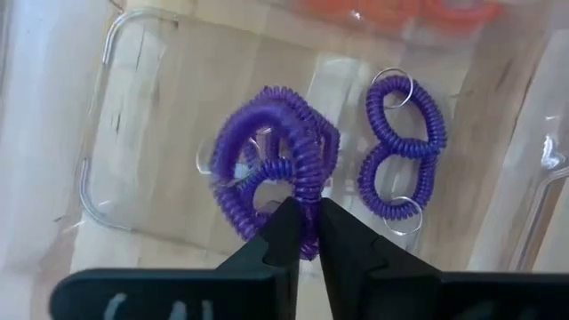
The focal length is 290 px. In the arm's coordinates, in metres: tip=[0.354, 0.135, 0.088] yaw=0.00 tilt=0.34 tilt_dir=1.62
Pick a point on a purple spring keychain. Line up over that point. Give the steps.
Purple spring keychain: pixel (412, 148)
Going straight down, the gripper lands at: (304, 189)
Error right in the picture ≈ 0.065 m
Error up in the picture ≈ 0.027 m
Picture right, in the arm's axes = (cos(yaw), sin(yaw)) = (cos(0.00), sin(0.00)) = (1.000, 0.000)
Picture up, in the arm's axes = (-sin(yaw), cos(yaw)) = (0.000, 1.000)
Move = error right × picture right + error up × picture up = 0.065 × (1.000, 0.000) + 0.027 × (0.000, 1.000) = (0.065, 0.027) m
Target = tip + move = (0.354, 0.135) + (0.065, 0.027) = (0.419, 0.162) m
Length of the move = √(0.065² + 0.027²) = 0.070 m
Lined up to begin with (within 0.02 m)? 0.070 ≥ 0.02, so no
